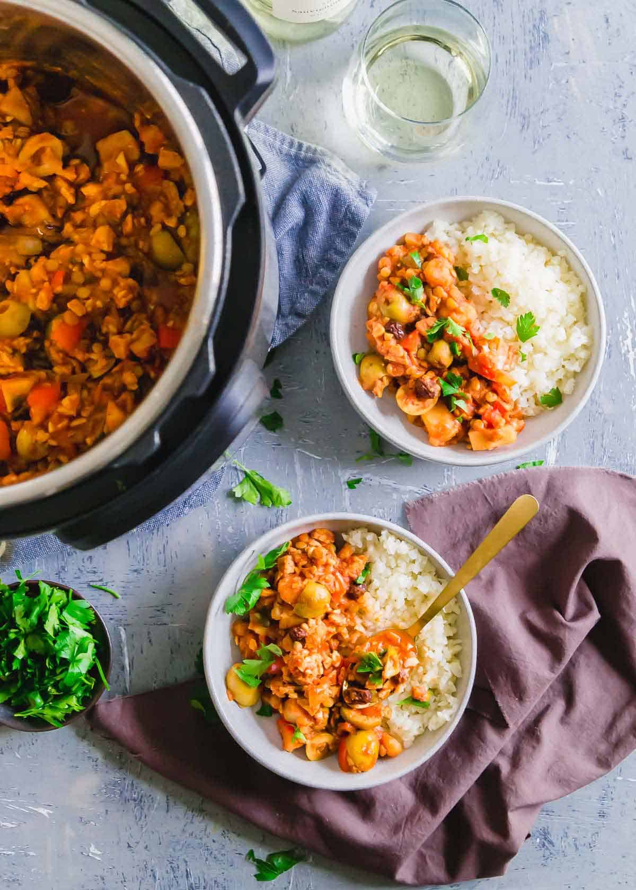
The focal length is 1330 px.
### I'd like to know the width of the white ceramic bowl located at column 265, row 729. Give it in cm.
My estimate is 16.3 cm.

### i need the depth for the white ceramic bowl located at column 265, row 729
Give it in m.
The white ceramic bowl located at column 265, row 729 sits about 0.809 m away.

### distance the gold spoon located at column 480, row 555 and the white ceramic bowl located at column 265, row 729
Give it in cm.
Estimated: 16.9 cm.

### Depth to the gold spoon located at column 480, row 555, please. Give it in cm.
About 79.1 cm from the camera.

